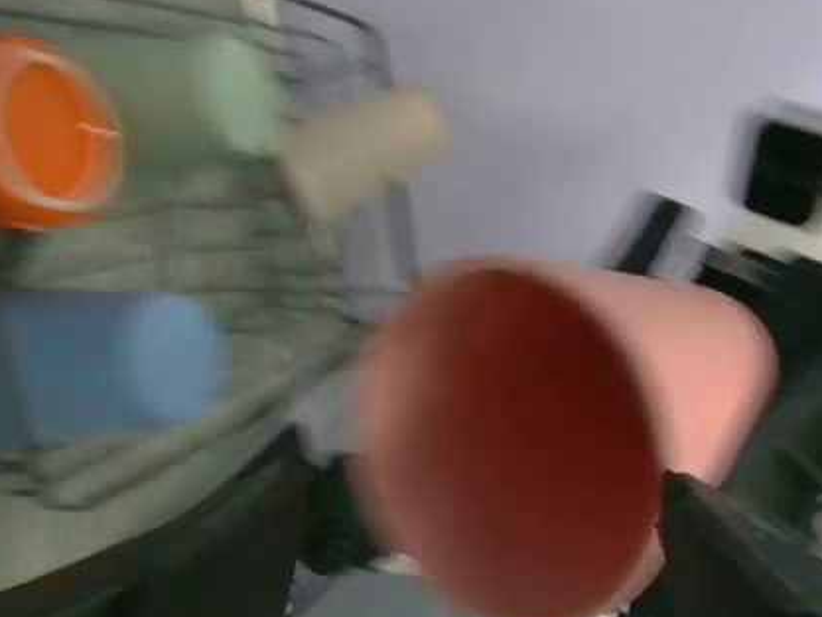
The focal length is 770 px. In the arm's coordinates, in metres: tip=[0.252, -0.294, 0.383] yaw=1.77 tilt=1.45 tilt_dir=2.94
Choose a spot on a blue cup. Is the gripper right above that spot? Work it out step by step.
Blue cup: at (18, 371)
Spot straight below the gripper: left of the picture
Error right in the picture ≈ 0.115 m
Error up in the picture ≈ 0.078 m
Picture right, in the arm's axes = (cos(yaw), sin(yaw)) = (cos(1.77), sin(1.77)) = (-0.198, 0.980)
Picture up, in the arm's axes = (-sin(yaw), cos(yaw)) = (-0.980, -0.198)
Move = error right * picture right + error up * picture up = 0.115 * (-0.198, 0.980) + 0.078 * (-0.980, -0.198) = (-0.099, 0.097) m
New position = tip + move = (0.252, -0.294) + (-0.099, 0.097) = (0.153, -0.197) m
Length of the move = sqrt((-0.099)^2 + 0.097^2) = 0.139 m
Lined up (within 0.02 m)? 0.139 >= 0.02, so no
